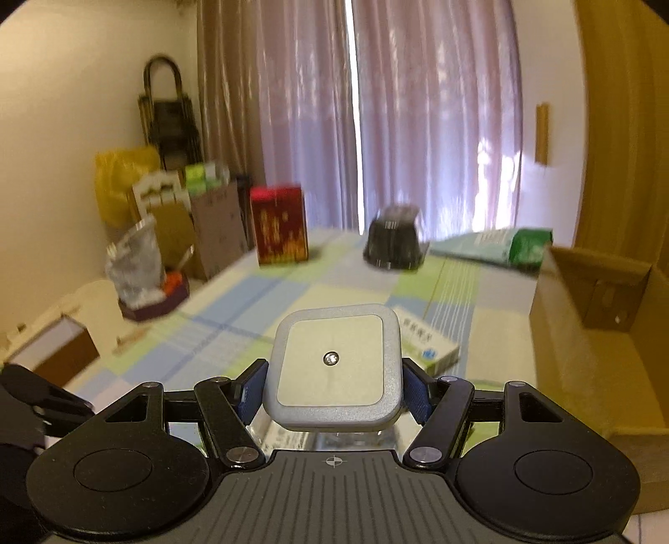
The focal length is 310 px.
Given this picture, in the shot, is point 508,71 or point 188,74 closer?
point 508,71

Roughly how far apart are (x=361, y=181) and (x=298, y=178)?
362mm

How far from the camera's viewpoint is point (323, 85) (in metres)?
1.35

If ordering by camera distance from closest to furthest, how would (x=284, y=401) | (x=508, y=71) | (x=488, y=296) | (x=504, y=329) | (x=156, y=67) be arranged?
(x=284, y=401) → (x=504, y=329) → (x=488, y=296) → (x=508, y=71) → (x=156, y=67)

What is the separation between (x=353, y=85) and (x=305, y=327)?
1.55m

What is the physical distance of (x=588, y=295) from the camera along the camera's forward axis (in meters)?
0.36

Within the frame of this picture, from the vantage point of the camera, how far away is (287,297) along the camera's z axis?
542 mm

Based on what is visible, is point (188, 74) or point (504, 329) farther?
point (188, 74)

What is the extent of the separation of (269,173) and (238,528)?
6.072 ft

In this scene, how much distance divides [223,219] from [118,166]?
0.65 m

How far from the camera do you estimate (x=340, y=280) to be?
0.58 m

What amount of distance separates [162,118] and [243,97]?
53.7 cm

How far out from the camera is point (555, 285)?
0.983ft

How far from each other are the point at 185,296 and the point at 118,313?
0.31 metres

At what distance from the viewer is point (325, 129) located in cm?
147.2

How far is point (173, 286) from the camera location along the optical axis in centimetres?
106.7

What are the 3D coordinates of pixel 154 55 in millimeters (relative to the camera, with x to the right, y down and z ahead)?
(-1106, -1440, 1278)

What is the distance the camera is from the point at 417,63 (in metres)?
1.17

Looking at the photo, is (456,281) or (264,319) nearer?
(264,319)

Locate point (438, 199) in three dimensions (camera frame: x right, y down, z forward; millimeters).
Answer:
(525, -453, 1465)

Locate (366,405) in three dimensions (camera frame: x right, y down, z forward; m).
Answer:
(0.012, 0.043, 0.111)

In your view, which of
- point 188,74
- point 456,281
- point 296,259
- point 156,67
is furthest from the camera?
point 188,74

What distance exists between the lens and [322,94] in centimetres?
138.3
